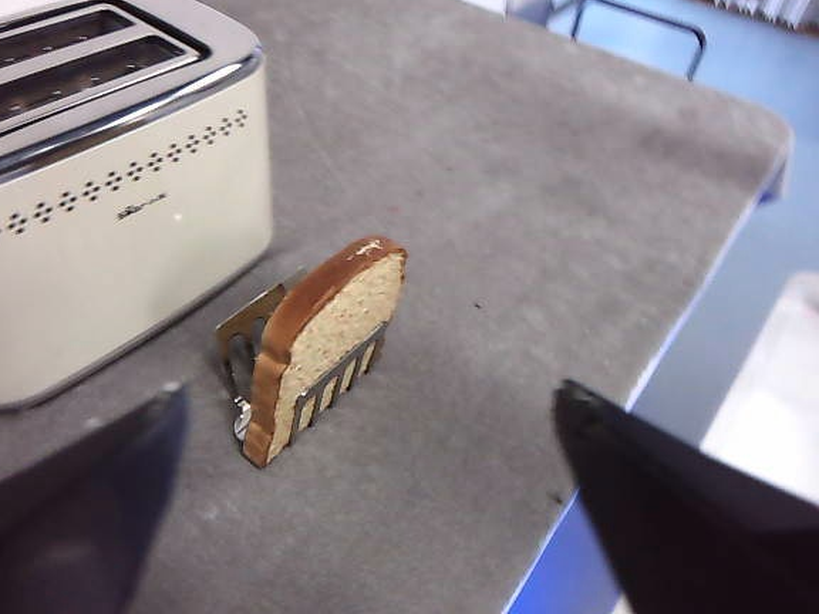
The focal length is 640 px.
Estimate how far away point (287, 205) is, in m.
0.593
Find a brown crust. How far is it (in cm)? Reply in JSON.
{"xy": [330, 276], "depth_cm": 31.5}
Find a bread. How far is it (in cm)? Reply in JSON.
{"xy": [333, 309], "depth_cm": 32.3}
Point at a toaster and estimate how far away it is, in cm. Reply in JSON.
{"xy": [90, 194], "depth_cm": 35.0}
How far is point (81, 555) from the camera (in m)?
0.092
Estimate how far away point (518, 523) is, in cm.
38.3
